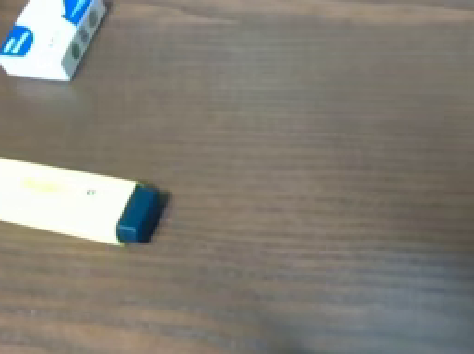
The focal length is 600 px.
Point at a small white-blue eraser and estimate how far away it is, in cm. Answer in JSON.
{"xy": [54, 34], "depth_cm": 27.5}
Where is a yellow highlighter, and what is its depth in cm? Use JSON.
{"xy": [13, 190], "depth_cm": 22.8}
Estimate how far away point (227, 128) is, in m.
0.26
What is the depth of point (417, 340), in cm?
20.2
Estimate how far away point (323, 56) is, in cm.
27.9
